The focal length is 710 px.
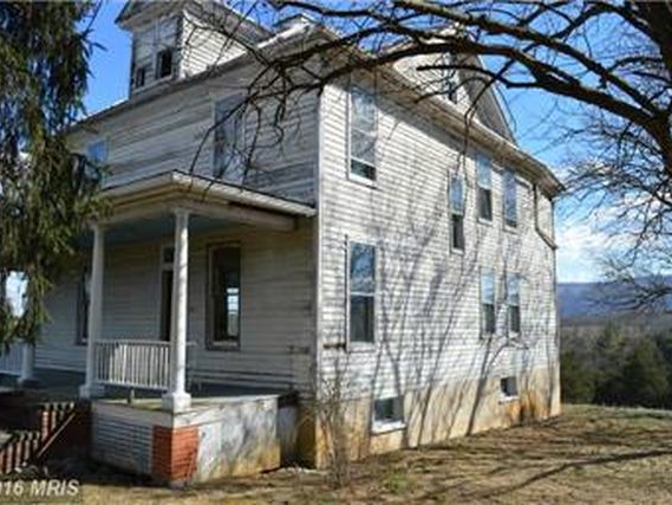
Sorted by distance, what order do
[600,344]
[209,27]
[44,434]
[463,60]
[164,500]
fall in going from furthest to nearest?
[600,344] > [44,434] > [164,500] > [463,60] > [209,27]

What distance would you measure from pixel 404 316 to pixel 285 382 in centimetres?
312

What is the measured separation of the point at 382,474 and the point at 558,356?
12.5 m

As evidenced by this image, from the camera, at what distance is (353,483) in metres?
9.52

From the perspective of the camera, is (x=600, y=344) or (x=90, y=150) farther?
(x=600, y=344)

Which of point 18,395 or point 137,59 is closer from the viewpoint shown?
point 18,395

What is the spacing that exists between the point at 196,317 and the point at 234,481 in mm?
3858

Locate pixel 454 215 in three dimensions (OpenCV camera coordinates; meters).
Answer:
(2.61, -0.81, 15.57)

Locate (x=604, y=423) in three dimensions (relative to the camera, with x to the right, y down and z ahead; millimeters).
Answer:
(6673, 4262, 17474)

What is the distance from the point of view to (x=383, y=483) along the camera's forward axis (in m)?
9.50

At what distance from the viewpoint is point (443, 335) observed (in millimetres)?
14613

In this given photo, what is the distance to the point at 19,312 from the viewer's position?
284 inches

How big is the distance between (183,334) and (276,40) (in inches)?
168

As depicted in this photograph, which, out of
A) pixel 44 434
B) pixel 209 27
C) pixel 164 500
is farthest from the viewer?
pixel 44 434

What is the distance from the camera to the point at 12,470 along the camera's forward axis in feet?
31.7

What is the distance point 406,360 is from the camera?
524 inches

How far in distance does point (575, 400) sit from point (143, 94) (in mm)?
28926

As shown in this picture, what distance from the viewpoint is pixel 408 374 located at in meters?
13.3

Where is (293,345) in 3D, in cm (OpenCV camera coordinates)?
(-67, 148, 1123)

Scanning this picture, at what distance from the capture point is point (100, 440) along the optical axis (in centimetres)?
1039

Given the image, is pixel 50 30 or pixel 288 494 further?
pixel 288 494

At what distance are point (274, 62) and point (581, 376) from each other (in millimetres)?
36520

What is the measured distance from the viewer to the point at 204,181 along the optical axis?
9766 mm
